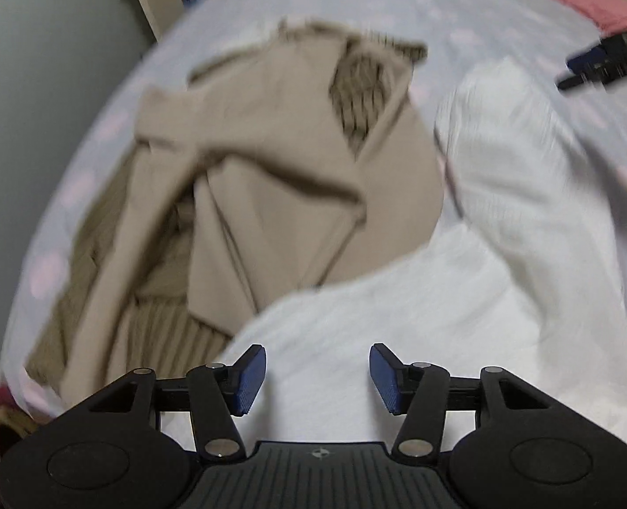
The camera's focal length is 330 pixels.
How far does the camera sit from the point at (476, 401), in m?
about 0.085 m
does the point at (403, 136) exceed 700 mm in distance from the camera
no
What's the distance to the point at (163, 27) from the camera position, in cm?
about 147.2 cm
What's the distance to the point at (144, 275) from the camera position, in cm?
about 25.9 cm
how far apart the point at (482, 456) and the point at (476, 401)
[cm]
about 3.9 cm
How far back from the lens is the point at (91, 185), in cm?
about 41.9 cm
